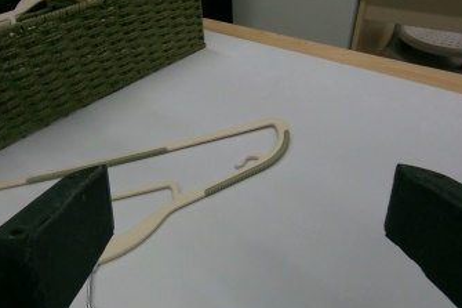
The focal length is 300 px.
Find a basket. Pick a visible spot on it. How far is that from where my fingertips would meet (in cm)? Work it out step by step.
Where the fingertips would meet: at (245, 174), depth ≈ 11.2 cm
Basket: at (68, 68), depth ≈ 37.5 cm
Ahead = object depth - fingertip depth = 37.5 - 11.2 = 26.3 cm
Right of the fingertips ≈ -20.1 cm
Down from the fingertips ≈ -11.8 cm
Distance = √(ahead² + right² + down²) = √(26.3² + (-20.1)² + (-11.8)²) = 35.1 cm
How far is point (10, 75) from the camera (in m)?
0.33
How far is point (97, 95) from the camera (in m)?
0.42
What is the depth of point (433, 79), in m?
0.42
